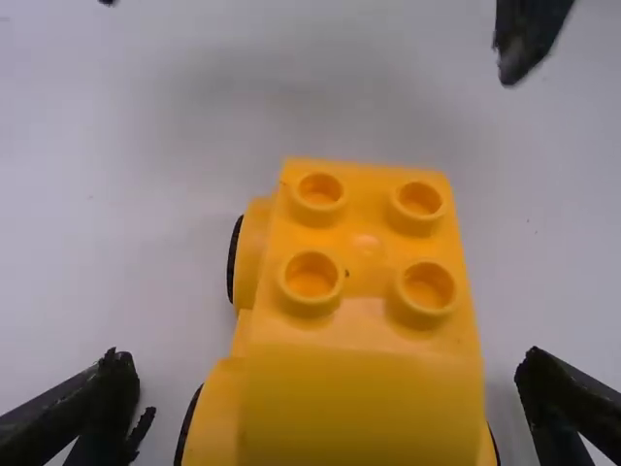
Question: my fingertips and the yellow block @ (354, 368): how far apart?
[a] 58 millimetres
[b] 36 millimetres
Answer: b

